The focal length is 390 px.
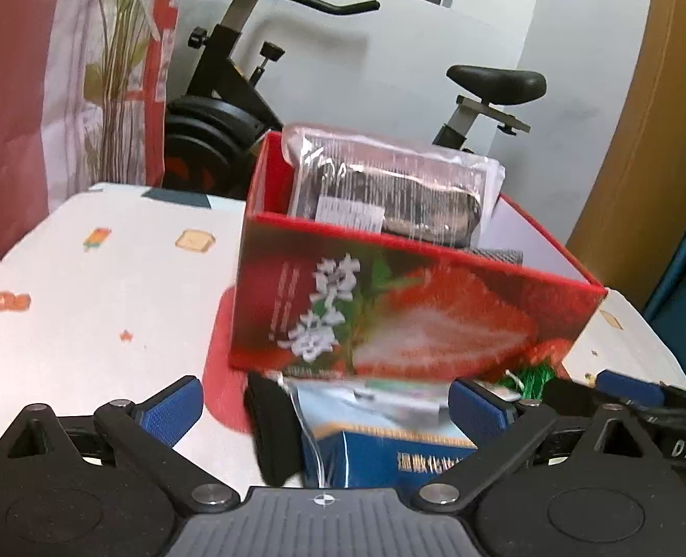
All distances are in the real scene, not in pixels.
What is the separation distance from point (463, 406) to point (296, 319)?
15.5cm

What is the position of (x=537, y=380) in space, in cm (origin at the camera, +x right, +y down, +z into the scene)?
(16.2, 8.3, 28.2)

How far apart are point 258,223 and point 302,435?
12.8cm

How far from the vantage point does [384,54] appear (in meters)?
1.003

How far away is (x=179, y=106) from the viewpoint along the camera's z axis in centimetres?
77.4

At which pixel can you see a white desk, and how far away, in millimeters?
(90, 277), 314 millimeters

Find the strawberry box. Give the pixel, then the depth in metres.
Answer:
(400, 313), 0.265 metres

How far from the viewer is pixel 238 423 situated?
9.58 inches

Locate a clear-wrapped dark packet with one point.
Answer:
(384, 189)

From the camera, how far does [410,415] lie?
0.716ft

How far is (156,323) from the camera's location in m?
0.295

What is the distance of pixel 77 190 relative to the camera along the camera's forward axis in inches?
17.30

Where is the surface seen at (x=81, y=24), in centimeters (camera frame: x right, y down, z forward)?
(-31.1, -31.4, 31.0)

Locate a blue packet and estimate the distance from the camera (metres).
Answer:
(384, 452), 0.192 metres

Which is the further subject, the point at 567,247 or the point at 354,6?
the point at 354,6

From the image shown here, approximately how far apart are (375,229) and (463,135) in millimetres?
614

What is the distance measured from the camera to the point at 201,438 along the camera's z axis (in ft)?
0.735

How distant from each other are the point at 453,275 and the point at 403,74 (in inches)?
39.37

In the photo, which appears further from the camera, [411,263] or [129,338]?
[129,338]

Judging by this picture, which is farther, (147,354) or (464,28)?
(464,28)

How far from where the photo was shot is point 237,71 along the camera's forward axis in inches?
29.80
